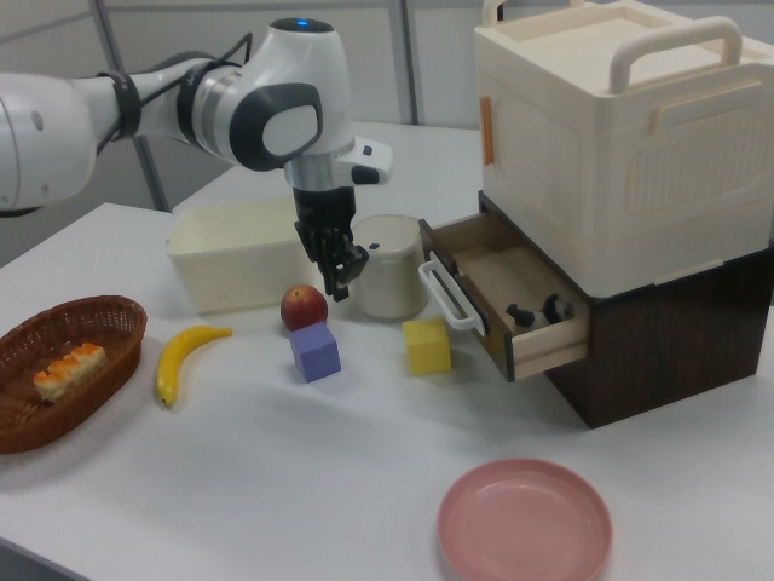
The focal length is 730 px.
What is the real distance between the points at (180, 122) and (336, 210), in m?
0.20
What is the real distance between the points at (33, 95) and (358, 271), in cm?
45.0
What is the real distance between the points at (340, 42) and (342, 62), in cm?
2.0
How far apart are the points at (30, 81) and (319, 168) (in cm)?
32.4
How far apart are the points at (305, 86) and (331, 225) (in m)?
0.18
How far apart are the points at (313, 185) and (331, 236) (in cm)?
8.4
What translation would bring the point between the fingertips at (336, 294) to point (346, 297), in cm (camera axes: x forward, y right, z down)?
-1.7, 1.4, 0.3
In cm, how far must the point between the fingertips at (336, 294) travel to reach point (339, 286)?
3.5
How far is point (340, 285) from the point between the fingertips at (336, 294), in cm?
3.9
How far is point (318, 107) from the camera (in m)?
0.76
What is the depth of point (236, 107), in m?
0.71
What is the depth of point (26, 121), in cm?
55.1
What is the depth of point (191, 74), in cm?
76.2
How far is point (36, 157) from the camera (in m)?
0.56
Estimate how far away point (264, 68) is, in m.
0.73
